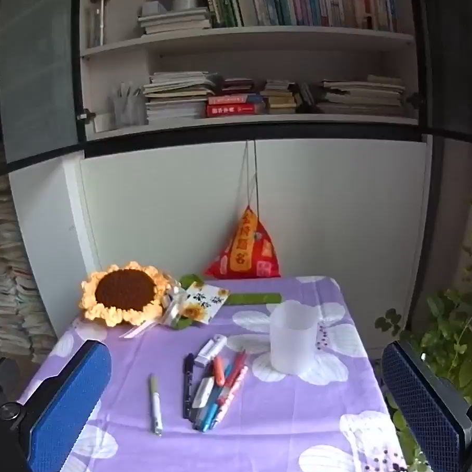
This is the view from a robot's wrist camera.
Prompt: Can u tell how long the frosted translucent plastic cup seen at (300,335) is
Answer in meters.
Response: 0.116 meters

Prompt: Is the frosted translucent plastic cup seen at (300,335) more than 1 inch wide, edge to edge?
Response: Yep

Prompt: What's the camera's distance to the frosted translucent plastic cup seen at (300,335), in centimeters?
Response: 44.7 centimeters

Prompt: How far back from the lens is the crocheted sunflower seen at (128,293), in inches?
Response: 24.4 inches

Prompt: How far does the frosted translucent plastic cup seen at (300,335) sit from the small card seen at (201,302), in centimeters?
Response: 25.5 centimeters

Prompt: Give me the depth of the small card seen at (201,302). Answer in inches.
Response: 25.1 inches

